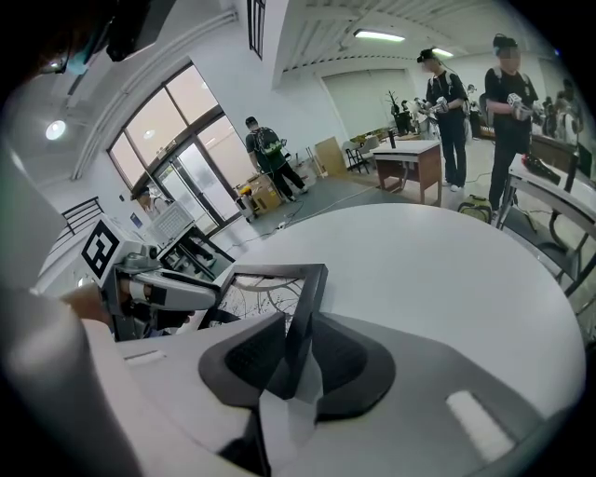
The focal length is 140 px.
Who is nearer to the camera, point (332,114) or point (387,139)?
Point (332,114).
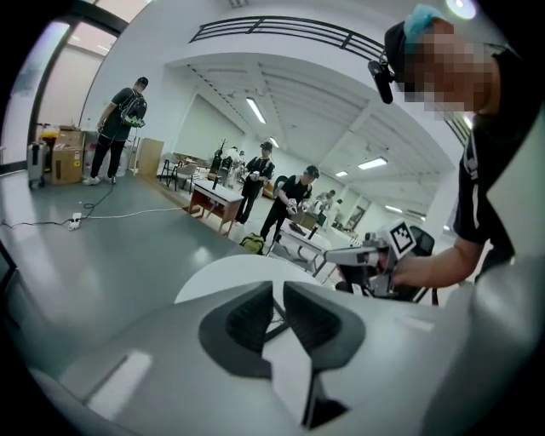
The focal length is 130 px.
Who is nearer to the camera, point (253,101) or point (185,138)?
Point (253,101).
